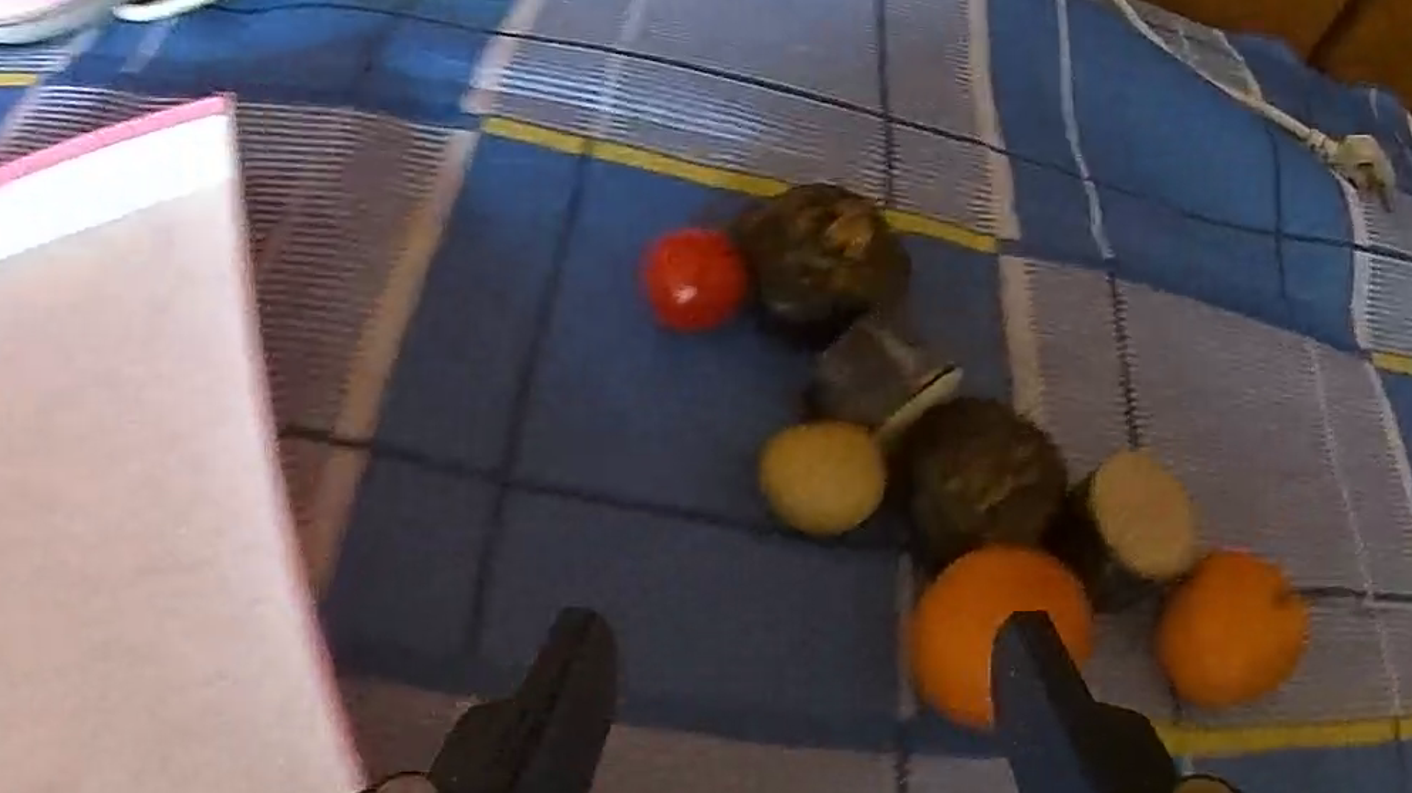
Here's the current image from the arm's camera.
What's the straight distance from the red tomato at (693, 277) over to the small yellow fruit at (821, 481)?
~0.060 meters
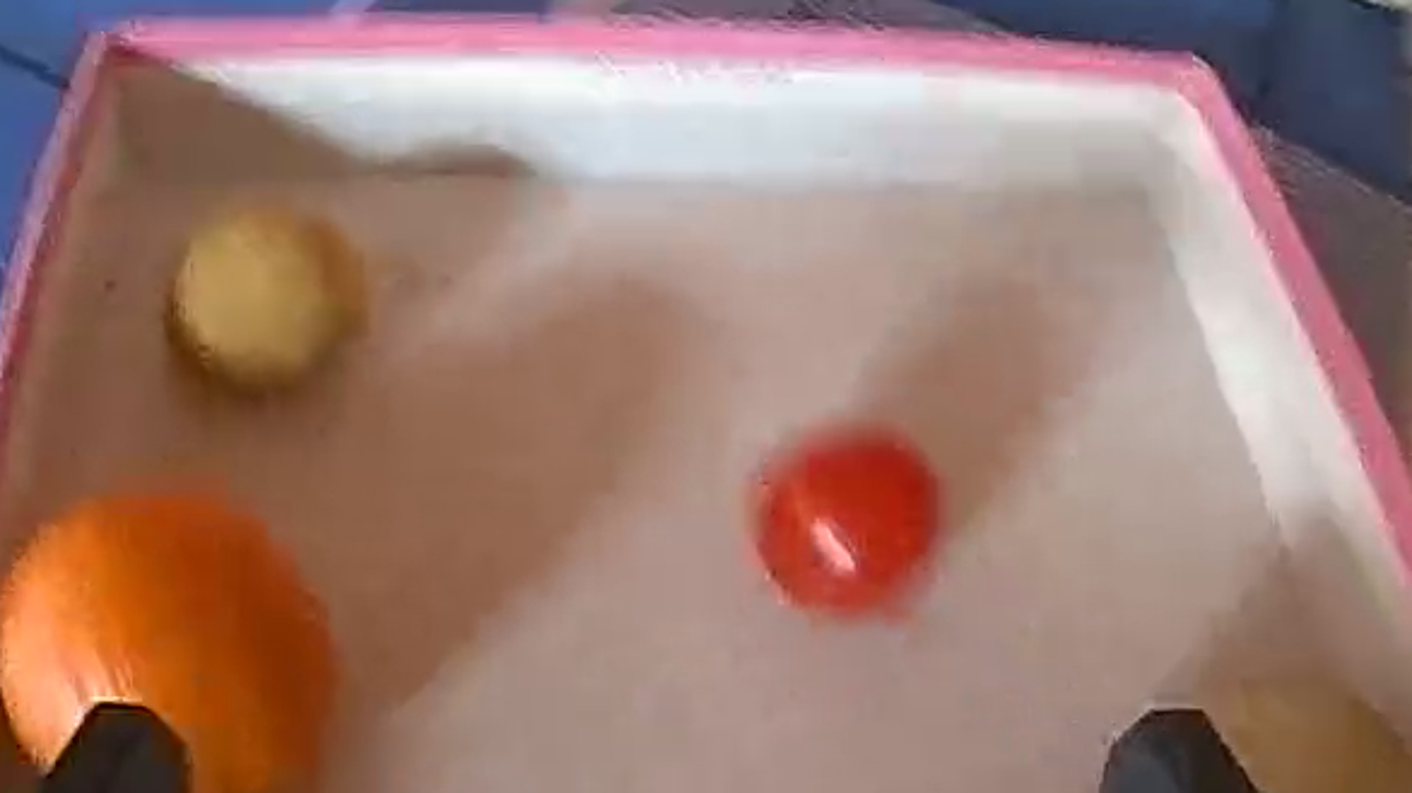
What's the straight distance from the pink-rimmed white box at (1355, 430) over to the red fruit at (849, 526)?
~0.077 meters
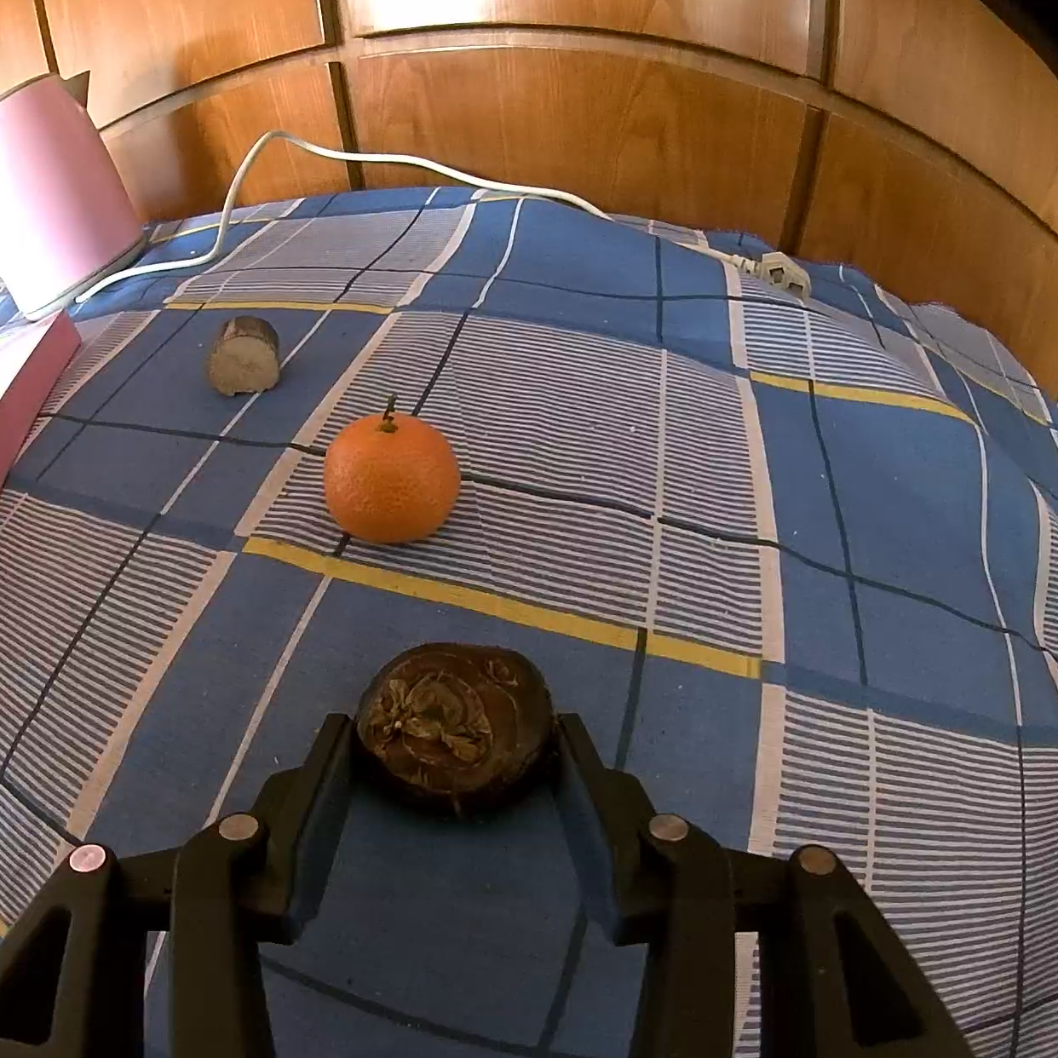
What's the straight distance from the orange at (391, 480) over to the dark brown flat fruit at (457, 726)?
~0.069 meters
